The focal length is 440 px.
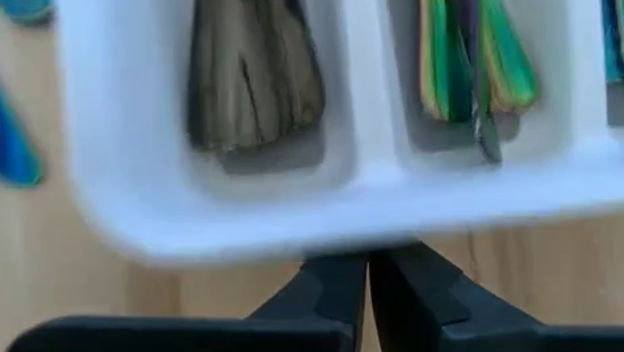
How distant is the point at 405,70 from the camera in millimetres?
124

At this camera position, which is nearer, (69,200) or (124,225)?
(124,225)

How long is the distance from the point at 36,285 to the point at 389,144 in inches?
4.23

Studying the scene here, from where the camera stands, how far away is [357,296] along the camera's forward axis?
0.07 meters

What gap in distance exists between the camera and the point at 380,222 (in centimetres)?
8.2

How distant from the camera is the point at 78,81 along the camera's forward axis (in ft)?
0.27

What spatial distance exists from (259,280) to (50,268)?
0.06 meters

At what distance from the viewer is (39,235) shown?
5.03 inches

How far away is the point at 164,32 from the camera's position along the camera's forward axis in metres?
0.12

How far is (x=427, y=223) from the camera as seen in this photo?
3.16 inches

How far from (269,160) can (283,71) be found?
0.03 metres

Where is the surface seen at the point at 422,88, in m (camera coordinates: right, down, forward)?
(0.031, -0.025, 0.120)

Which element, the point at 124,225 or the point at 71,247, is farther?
the point at 71,247

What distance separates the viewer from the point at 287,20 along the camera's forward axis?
121mm

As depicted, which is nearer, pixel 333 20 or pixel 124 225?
pixel 124 225

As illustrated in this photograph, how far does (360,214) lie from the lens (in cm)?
8.5

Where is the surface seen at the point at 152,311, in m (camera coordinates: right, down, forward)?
(-0.046, 0.039, 0.127)

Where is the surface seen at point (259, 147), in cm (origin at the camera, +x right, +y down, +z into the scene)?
(-1.4, -0.8, 12.0)

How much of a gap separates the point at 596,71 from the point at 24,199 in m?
0.17

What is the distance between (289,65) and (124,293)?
0.08 m

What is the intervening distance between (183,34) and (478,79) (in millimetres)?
85
